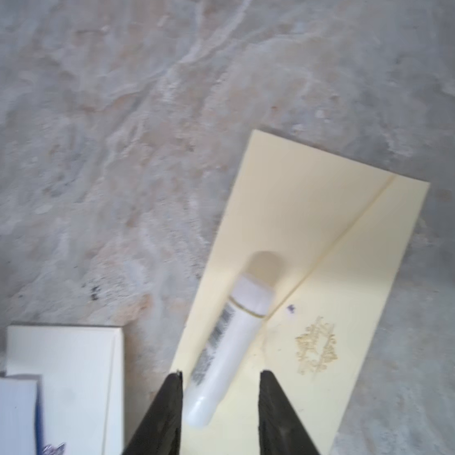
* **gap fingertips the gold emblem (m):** 0.102
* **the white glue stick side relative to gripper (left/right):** right
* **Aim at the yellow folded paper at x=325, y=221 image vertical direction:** up
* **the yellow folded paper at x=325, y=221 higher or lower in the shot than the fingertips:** higher
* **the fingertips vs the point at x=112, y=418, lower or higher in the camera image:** higher
